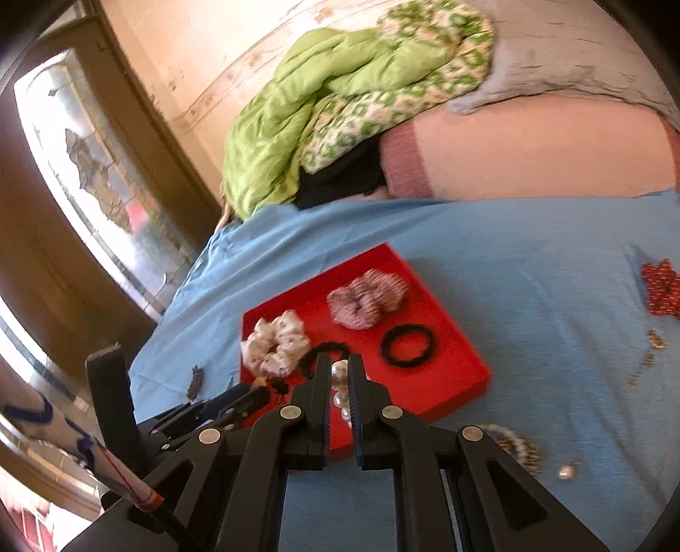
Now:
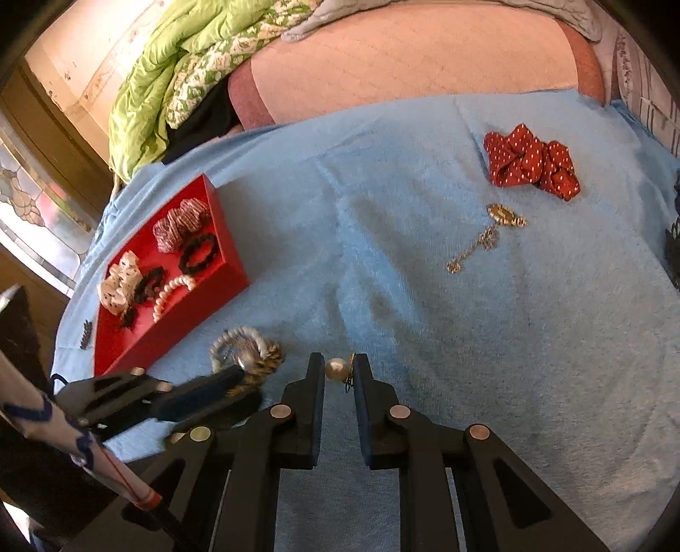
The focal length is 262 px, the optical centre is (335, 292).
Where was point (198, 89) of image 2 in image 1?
[350, 138]
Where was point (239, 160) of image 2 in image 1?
[410, 234]
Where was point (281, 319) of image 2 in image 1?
[528, 428]
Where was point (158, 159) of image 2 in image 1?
[287, 202]
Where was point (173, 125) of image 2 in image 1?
[310, 170]
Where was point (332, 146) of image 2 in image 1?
[523, 249]
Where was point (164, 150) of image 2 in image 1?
[294, 194]
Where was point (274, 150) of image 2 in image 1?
[455, 233]
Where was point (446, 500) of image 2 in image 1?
on the gripper
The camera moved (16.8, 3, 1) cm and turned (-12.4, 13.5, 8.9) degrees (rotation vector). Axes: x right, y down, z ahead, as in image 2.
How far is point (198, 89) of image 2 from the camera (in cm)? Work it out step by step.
Same point in image 1: (350, 138)
Lens distortion: too large to triangulate
Depth ≈ 37.8 cm
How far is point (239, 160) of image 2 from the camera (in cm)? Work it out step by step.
Same point in image 1: (410, 234)
Lens distortion: too large to triangulate
Depth ≈ 38.3 cm
